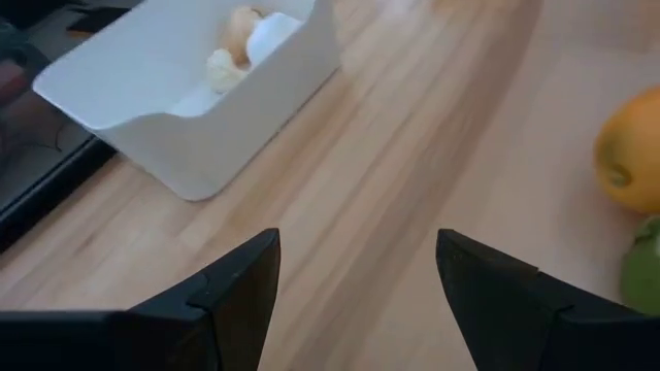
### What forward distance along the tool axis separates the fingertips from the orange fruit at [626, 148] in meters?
0.034 meters

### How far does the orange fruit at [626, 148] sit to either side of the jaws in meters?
right by 0.108 meters

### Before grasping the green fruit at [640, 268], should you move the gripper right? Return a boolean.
true

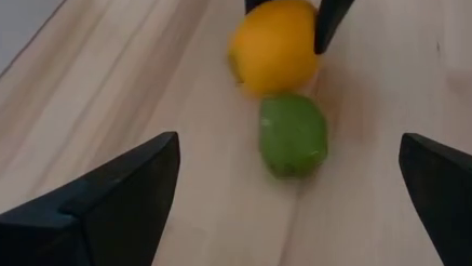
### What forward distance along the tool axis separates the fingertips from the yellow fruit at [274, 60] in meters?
0.116 meters

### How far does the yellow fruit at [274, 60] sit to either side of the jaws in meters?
left by 0.004 meters

